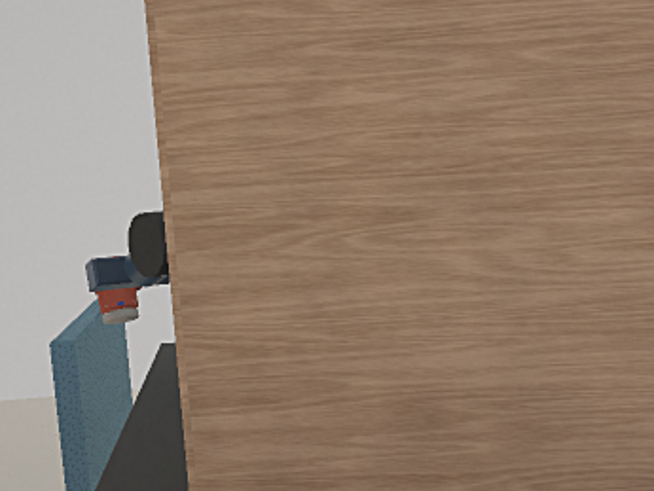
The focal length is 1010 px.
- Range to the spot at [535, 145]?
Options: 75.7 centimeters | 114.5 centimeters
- 75.7 centimeters
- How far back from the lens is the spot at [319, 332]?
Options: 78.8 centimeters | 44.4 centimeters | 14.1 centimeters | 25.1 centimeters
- 78.8 centimeters
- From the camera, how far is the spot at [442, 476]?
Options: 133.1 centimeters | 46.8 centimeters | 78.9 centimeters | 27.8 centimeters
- 78.9 centimeters
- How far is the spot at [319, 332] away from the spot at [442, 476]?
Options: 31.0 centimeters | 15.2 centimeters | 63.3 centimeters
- 15.2 centimeters
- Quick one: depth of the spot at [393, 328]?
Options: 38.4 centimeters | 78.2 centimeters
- 78.2 centimeters
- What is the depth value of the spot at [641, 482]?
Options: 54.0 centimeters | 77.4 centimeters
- 77.4 centimeters
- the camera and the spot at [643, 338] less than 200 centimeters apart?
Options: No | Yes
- Yes
